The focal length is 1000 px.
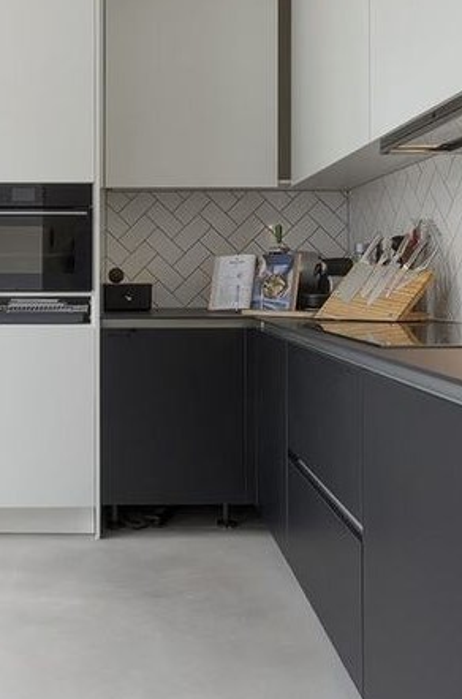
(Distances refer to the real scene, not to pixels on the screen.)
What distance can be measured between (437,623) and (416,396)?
36 cm

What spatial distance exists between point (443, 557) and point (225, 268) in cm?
276

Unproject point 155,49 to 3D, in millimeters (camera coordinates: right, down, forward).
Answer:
(-307, -1233, 4024)

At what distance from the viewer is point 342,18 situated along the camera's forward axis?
313 cm

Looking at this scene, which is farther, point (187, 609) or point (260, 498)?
point (260, 498)

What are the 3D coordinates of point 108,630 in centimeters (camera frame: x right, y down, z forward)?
(-34, 76, 278)

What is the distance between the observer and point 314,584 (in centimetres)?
270

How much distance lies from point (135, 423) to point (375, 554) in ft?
5.95

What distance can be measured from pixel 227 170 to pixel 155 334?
0.84 meters

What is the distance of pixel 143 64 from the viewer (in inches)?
159

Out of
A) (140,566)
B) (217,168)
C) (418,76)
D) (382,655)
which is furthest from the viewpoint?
(217,168)

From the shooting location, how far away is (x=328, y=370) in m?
2.43

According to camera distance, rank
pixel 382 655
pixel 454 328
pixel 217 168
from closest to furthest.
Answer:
pixel 382 655
pixel 454 328
pixel 217 168

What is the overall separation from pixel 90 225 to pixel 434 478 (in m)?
2.29

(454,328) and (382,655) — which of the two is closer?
(382,655)

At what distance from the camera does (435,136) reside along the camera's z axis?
2.66 m

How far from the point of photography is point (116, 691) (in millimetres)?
2372

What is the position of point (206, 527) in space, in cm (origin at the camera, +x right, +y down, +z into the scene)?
(-10, 67, 387)

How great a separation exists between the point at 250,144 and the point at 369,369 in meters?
2.27

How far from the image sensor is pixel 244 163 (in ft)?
13.5

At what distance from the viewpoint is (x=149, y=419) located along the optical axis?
3.72 meters

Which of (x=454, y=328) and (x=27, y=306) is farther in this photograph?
(x=27, y=306)

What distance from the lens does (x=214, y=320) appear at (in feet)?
12.2
